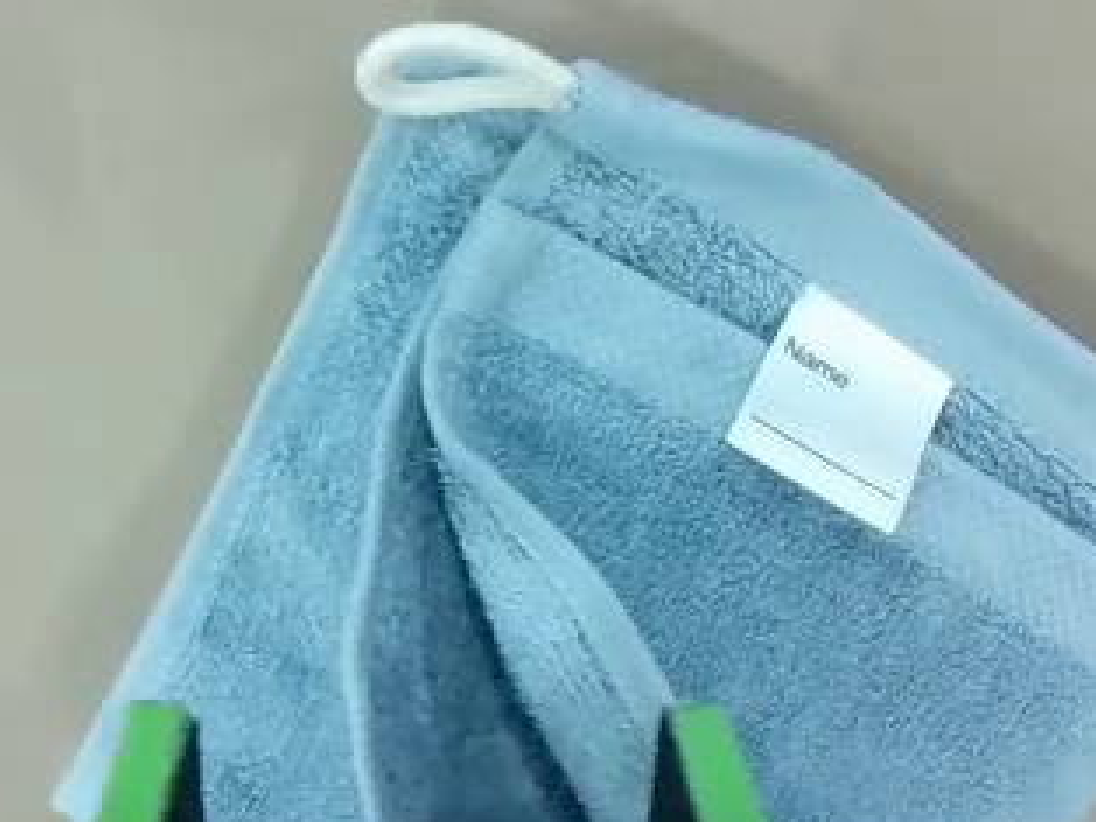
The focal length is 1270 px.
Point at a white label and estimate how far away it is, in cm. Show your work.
Pixel: (838, 407)
Edge pixels: (802, 488), (888, 336)
Size in the image = √((888 - 802)² + (488 - 336)²) = 175 px
Physical size ≈ 2.8 cm
Distance from the camera = focal length × physical size / size in the image = 1270 × 2.8 / 175 = 20.3 cm
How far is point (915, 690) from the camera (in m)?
0.205
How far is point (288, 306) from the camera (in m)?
0.223
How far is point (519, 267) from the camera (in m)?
0.198
